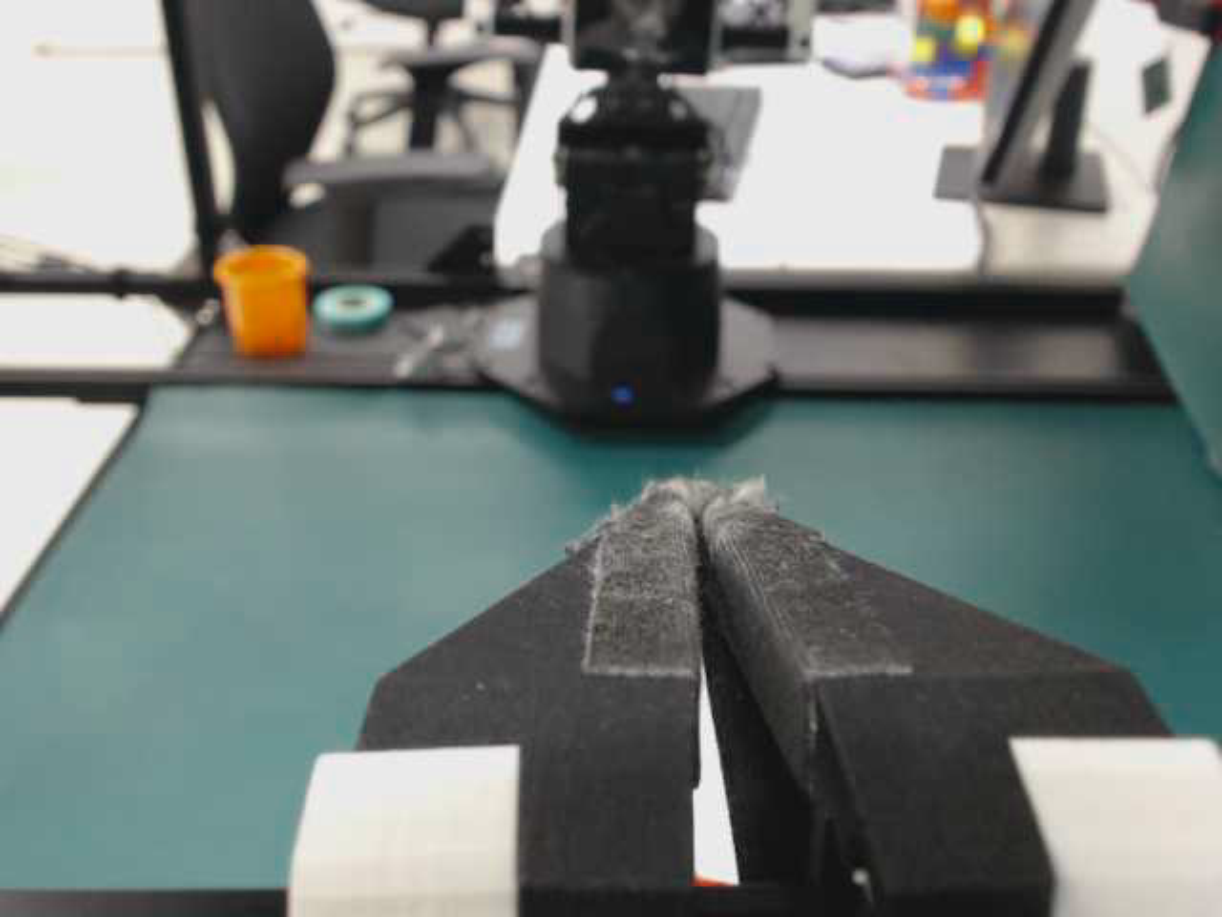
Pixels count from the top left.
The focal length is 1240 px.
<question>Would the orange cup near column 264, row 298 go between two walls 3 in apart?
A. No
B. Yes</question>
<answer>B. Yes</answer>
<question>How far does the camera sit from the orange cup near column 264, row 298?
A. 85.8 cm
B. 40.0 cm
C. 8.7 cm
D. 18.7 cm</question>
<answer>A. 85.8 cm</answer>
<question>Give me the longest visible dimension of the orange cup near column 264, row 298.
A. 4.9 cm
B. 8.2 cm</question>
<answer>B. 8.2 cm</answer>
